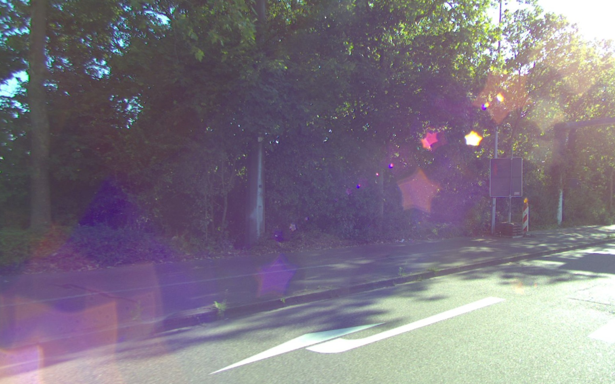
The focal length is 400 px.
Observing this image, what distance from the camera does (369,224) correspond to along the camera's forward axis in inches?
556

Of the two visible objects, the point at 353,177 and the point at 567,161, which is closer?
the point at 353,177

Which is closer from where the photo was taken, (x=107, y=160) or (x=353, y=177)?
(x=107, y=160)

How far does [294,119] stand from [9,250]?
19.6 feet

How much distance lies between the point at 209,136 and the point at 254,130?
3.62 feet

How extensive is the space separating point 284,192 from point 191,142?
2893 millimetres

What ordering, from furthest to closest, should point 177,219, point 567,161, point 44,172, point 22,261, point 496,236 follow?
1. point 567,161
2. point 496,236
3. point 177,219
4. point 44,172
5. point 22,261

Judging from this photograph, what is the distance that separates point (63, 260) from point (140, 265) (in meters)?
1.30

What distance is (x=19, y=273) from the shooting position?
22.4ft

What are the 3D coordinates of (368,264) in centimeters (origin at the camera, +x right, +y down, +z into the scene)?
(133, 154, 869)

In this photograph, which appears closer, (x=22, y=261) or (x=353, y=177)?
(x=22, y=261)

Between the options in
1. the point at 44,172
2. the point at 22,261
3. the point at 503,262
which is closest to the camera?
the point at 22,261

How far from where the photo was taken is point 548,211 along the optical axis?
21.8 meters

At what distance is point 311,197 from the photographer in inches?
467

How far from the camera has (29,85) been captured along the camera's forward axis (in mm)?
7673

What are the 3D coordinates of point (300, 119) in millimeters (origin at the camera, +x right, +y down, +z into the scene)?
(-162, -1745, 10047)

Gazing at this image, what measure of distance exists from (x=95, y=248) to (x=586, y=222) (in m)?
28.8

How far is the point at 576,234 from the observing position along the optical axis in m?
17.2

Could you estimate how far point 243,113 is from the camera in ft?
29.6

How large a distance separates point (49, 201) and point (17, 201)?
22.7 inches

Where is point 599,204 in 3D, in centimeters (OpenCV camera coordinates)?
(2153, 91, 2886)

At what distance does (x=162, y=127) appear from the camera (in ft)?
27.8

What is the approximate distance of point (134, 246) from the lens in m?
8.32
